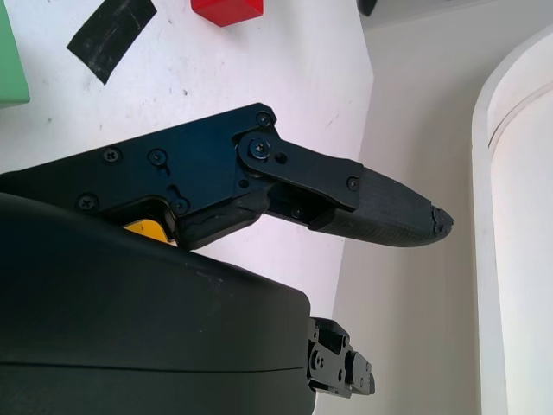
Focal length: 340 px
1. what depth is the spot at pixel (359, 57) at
Around 86.2cm.
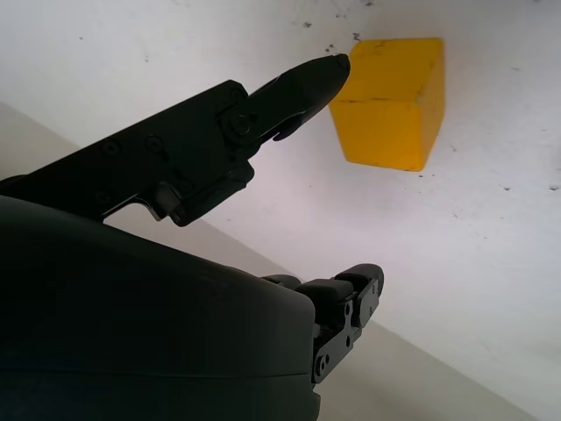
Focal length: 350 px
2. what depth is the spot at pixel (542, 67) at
Around 16.6cm.
